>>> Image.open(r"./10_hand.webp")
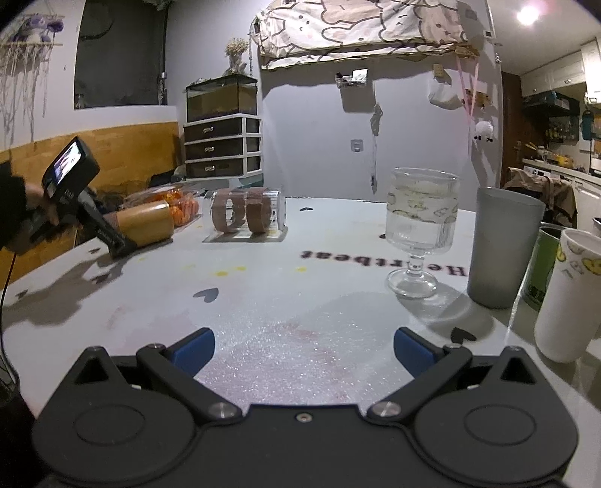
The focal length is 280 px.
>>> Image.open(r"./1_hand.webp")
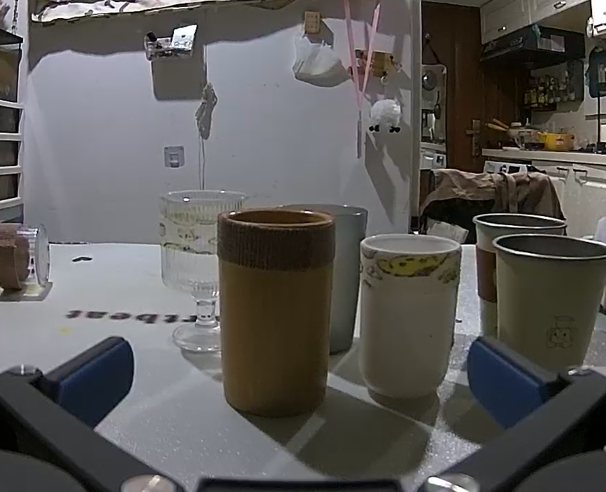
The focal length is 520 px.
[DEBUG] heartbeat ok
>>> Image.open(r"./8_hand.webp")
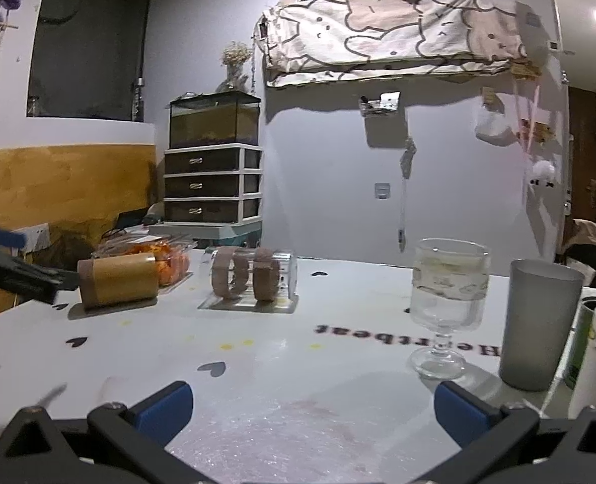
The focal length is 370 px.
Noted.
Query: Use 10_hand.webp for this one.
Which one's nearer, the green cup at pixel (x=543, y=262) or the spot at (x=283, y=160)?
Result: The green cup at pixel (x=543, y=262), by the look of it.
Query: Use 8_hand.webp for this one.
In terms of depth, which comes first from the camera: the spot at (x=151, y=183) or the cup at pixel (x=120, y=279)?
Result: It looks like the cup at pixel (x=120, y=279) is nearer.
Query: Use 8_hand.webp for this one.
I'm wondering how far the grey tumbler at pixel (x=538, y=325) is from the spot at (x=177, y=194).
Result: I'd say 127.9 centimeters.
